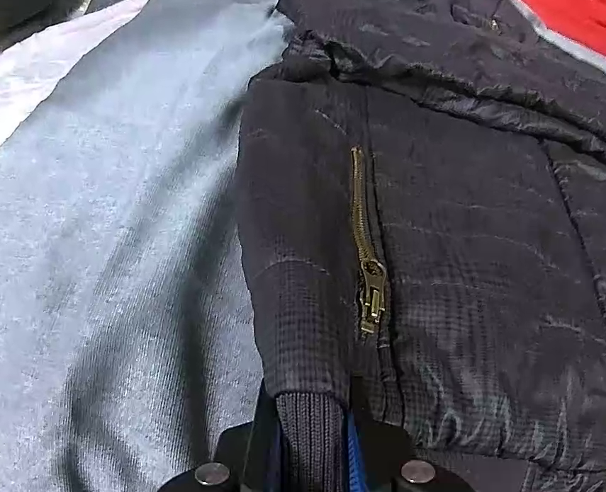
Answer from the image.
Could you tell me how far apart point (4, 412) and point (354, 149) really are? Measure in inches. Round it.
Close to 9 inches.
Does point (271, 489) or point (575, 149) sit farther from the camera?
Point (575, 149) is further away.
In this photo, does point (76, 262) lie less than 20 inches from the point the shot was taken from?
yep
